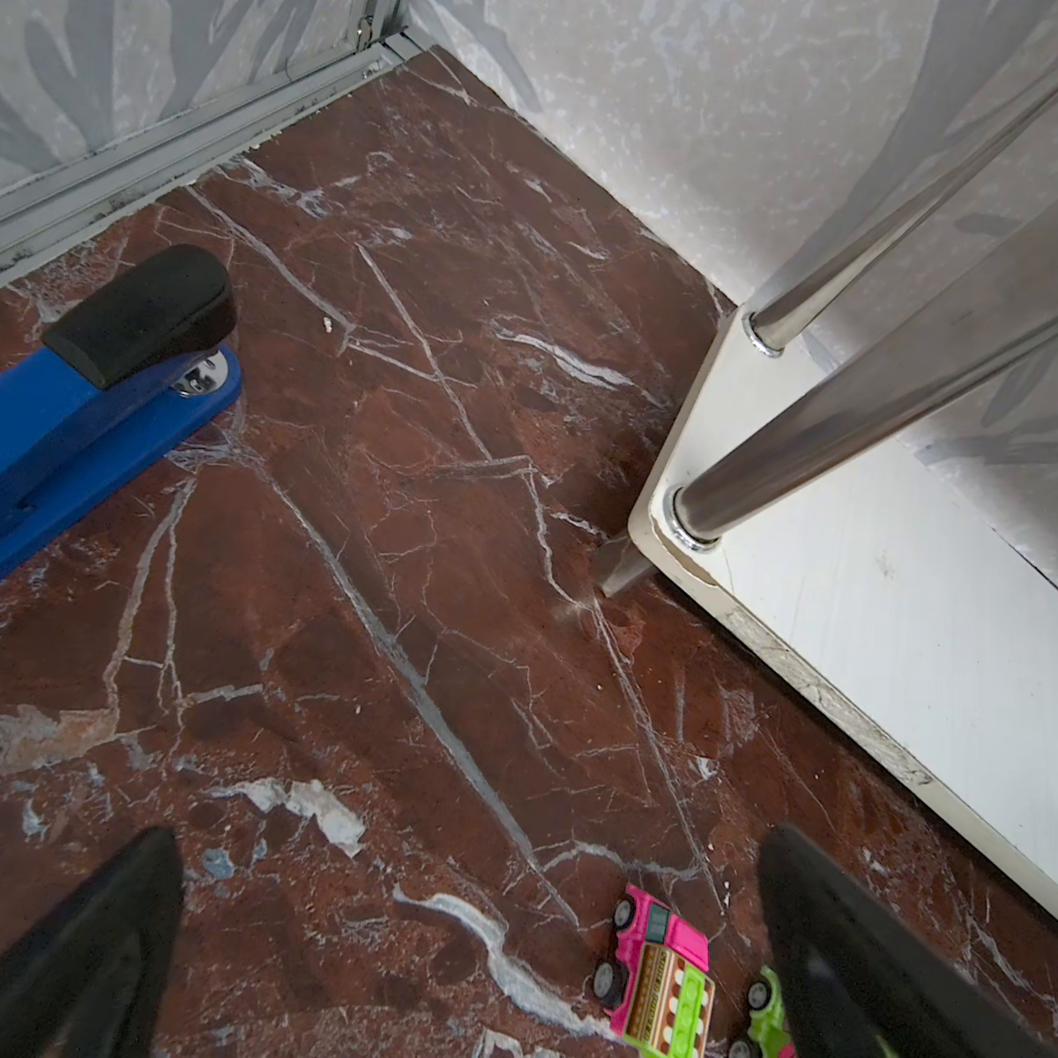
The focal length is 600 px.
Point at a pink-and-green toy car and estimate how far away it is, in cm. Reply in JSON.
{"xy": [651, 986], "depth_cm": 21.0}
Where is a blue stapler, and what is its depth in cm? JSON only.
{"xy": [63, 428], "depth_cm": 18.9}
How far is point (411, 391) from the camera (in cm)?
31.2
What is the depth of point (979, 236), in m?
0.43
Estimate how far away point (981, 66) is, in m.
0.38
